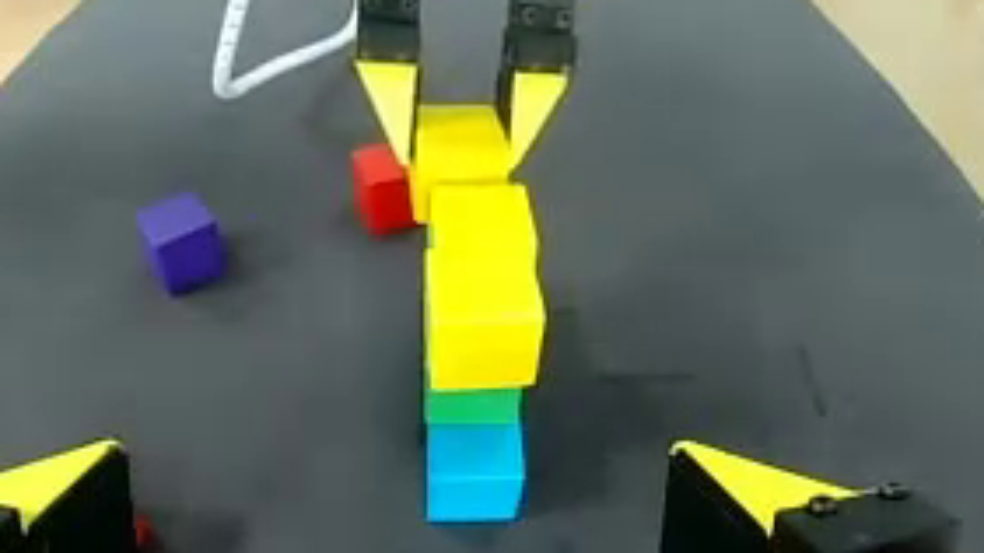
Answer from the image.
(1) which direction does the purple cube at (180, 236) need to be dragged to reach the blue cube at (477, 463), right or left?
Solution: right
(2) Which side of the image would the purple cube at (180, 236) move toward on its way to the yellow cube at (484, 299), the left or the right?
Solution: right
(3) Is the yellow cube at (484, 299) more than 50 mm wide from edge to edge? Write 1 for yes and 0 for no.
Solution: 0
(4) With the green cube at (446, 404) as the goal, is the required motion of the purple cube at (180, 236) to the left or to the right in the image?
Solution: right
